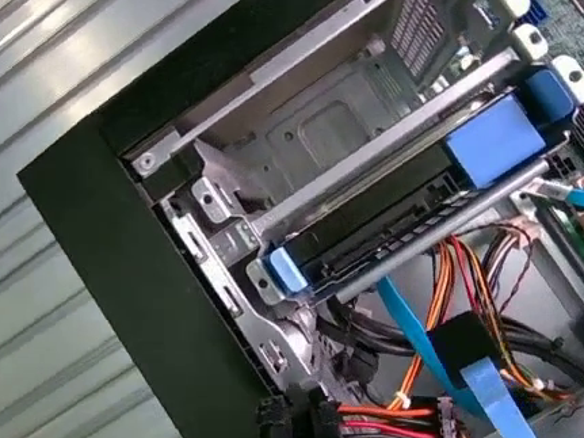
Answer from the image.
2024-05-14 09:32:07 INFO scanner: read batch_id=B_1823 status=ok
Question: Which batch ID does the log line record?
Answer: B_1823

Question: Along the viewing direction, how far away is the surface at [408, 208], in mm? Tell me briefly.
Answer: From the viewpoint of this photo, the surface at [408, 208] is 192mm away.

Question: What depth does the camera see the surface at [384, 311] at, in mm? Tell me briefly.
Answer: The camera is separated from the surface at [384, 311] by 342mm.

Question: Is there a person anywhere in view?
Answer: No, nobody is visible.

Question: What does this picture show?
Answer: It shows the inside of an opened desktop computer case, with a metal drive bay and a bundle of cables.

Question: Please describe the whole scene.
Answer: An open computer case with a black outer panel lies at an angle next to a ridged, silvery surface. Inside is a metal frame with an empty bay and a drive holder that has blue plastic ends. Blue flat cables and orange, red and black wires run through the space beside it.

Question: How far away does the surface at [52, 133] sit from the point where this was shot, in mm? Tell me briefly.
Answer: The estimated depth of the surface at [52, 133] from the camera is 362mm.

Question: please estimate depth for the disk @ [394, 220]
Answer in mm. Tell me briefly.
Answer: Along the camera's viewing axis, the disk @ [394, 220] is 193mm out.

